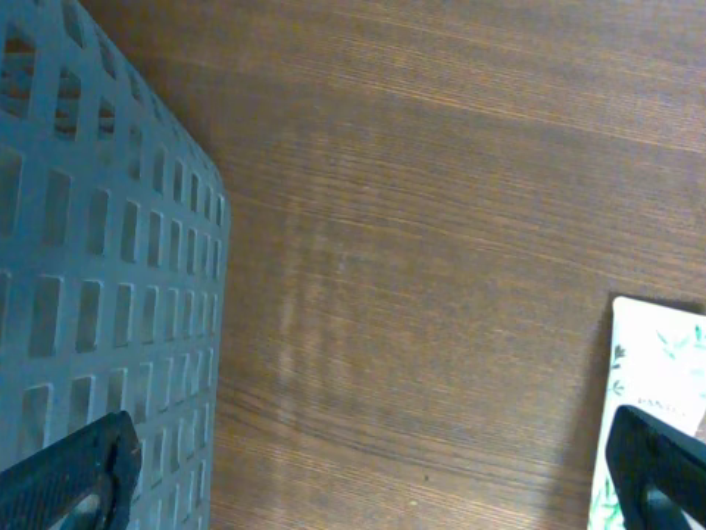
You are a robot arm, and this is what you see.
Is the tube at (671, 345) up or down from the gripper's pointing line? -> Move the gripper down.
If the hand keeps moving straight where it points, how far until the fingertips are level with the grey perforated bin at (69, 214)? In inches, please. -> Estimated 3.4 inches.
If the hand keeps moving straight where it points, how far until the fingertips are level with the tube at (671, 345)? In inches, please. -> Estimated 7.9 inches.
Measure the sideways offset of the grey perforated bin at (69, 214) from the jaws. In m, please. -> I'd say 0.108 meters left.
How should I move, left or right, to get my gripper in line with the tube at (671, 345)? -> Easy: right.
